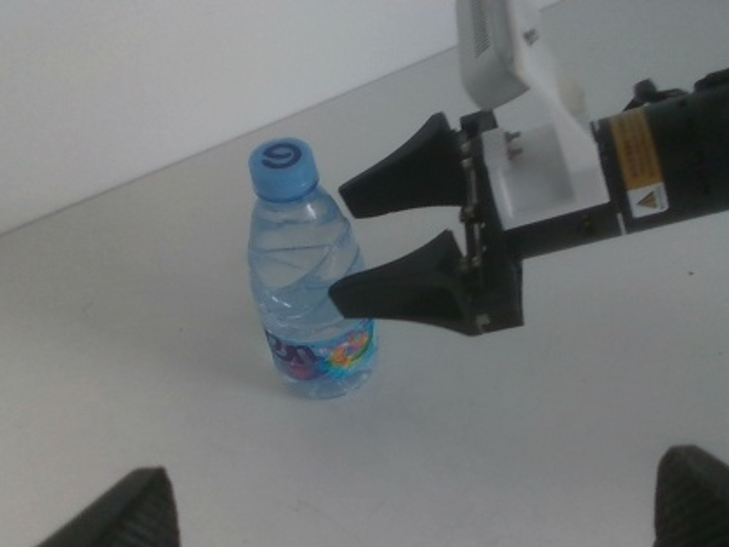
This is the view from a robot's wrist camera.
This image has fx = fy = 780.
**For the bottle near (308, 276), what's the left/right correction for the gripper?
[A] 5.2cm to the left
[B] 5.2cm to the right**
A

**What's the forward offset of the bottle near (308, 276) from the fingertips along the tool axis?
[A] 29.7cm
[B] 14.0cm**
A

